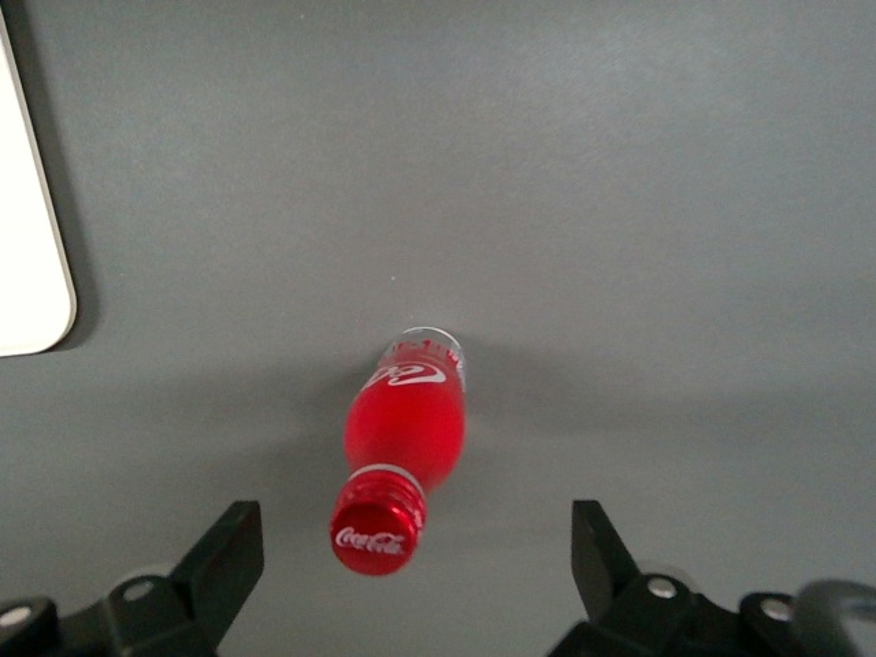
- Is the cap near 378,519 less broad than 6 cm?
- Yes
- Toward the coke bottle, does the cap near 378,519 need to move up or down in the image?
- Up
